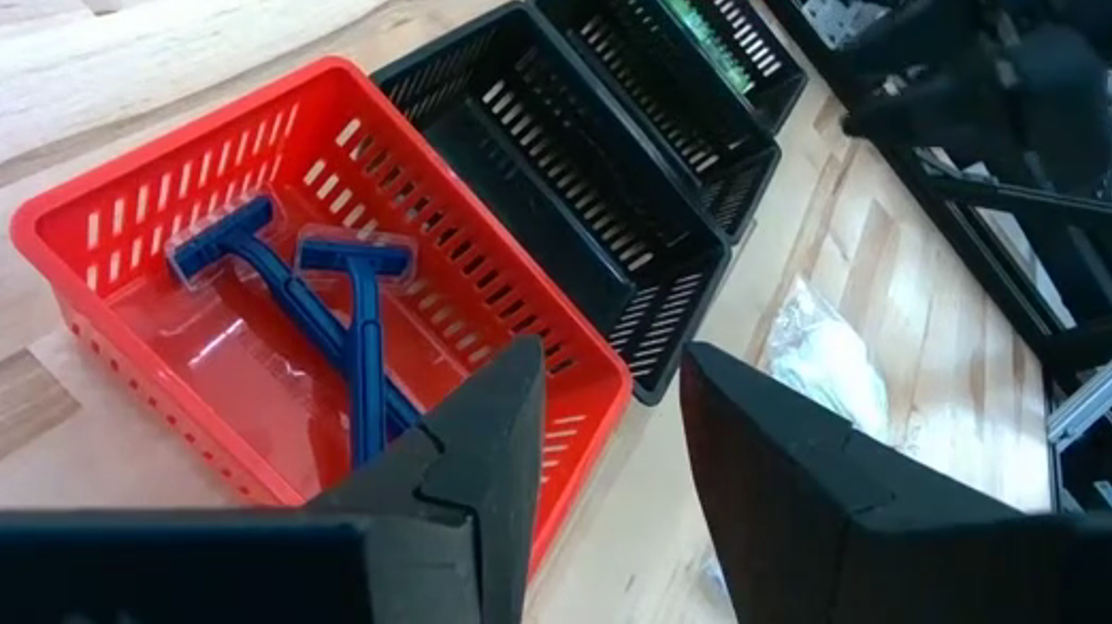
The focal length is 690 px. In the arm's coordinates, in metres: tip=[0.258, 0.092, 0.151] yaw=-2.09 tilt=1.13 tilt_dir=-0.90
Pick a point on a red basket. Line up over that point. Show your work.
Red basket: pixel (99, 222)
Spot straight below the gripper: (284, 554)
Gap right in the picture ~ -0.078 m
Gap up in the picture ~ 0.058 m
Picture right, in the arm's axes = (cos(yaw), sin(yaw)) = (cos(-2.09), sin(-2.09)) = (-0.496, -0.868)
Picture up, in the arm's axes = (-sin(yaw), cos(yaw)) = (0.868, -0.496)
Move = gap right * picture right + gap up * picture up = -0.078 * (-0.496, -0.868) + 0.058 * (0.868, -0.496) = (0.089, 0.039) m
Goal = tip + move = (0.258, 0.092) + (0.089, 0.039) = (0.347, 0.131) m
Length of the move = sqrt(0.089**2 + 0.039**2) = 0.097 m
Lined up before moving (within 0.02 m)? 0.097 >= 0.02, so no
